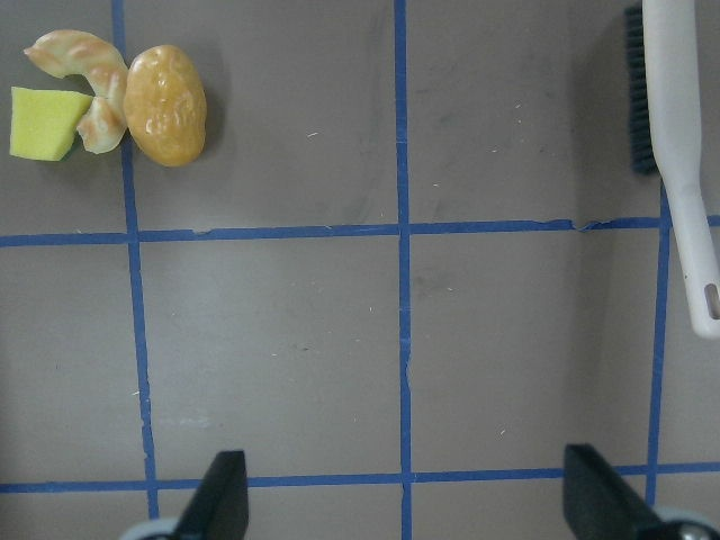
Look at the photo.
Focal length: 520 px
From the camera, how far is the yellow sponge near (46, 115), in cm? Roughly 42.9cm
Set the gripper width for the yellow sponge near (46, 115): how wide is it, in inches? Roughly 2.1in
